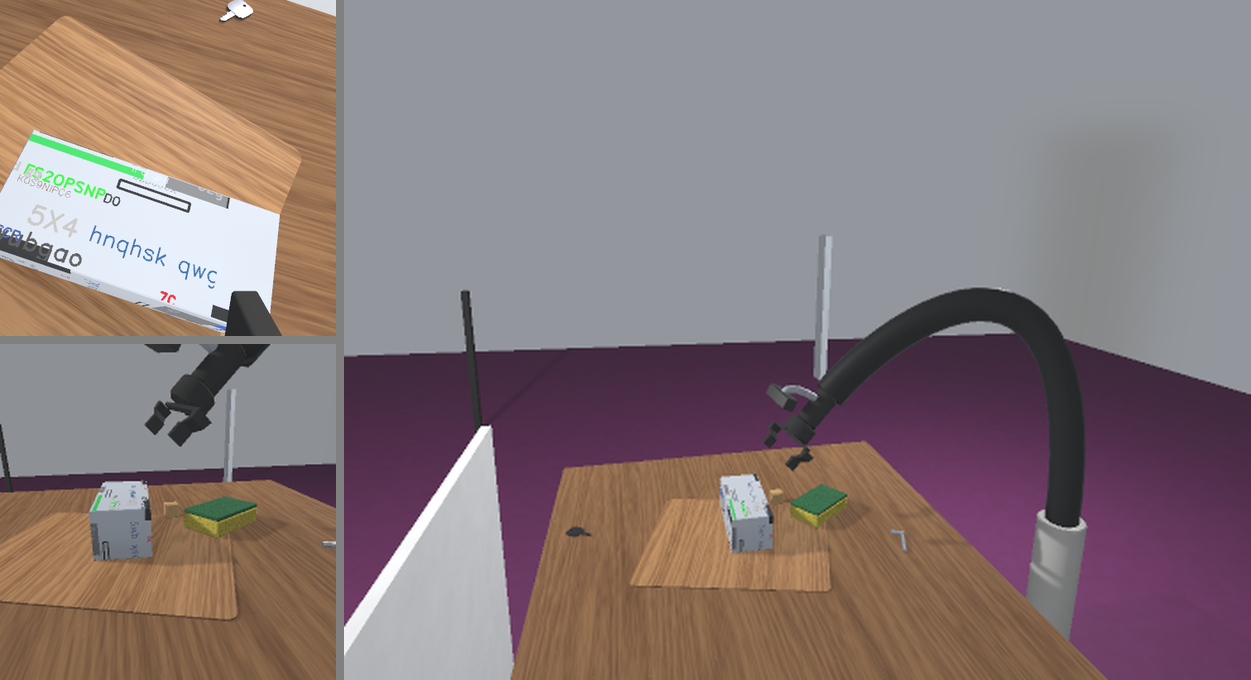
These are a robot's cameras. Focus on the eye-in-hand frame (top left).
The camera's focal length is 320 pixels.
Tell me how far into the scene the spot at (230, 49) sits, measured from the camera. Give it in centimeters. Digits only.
37.2

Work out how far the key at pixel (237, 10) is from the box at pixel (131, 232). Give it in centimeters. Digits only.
32.6

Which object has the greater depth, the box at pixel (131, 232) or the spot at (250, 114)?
spot at (250, 114)

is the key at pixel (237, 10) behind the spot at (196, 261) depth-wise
Yes.

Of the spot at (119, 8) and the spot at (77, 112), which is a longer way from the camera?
spot at (119, 8)

